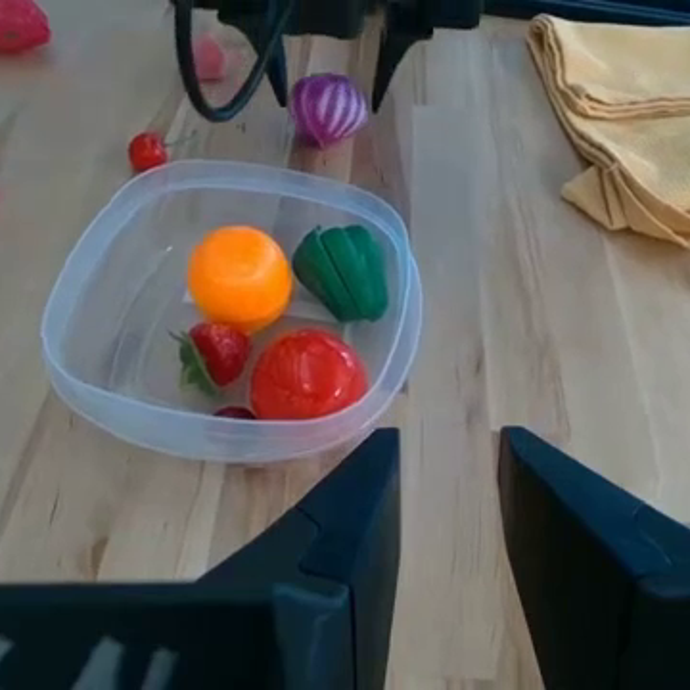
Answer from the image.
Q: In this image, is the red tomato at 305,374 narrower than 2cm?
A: no
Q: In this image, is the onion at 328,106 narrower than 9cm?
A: yes
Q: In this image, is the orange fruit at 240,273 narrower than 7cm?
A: yes
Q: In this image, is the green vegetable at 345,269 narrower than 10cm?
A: yes
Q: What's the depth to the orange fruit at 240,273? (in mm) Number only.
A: 305
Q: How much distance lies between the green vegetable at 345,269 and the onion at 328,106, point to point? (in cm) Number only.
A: 15.9
